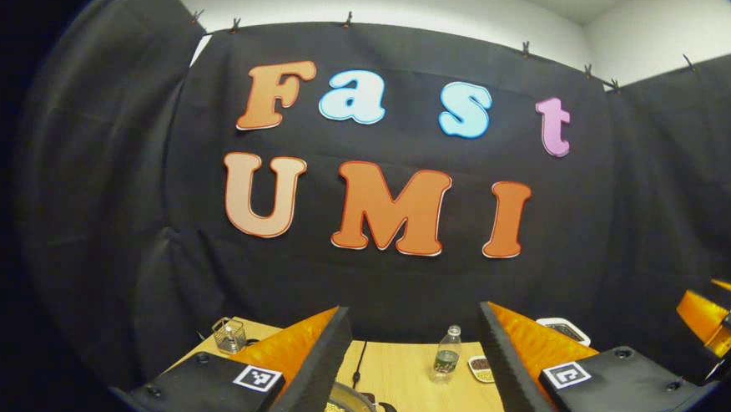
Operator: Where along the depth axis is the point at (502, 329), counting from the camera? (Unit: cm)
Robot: 9.9 cm.
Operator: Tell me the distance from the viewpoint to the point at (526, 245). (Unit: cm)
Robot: 82.5 cm.
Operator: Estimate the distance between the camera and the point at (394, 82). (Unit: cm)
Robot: 85.1 cm.
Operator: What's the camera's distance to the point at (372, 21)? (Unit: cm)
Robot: 88.6 cm.
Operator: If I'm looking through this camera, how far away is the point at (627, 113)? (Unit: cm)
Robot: 68.0 cm.
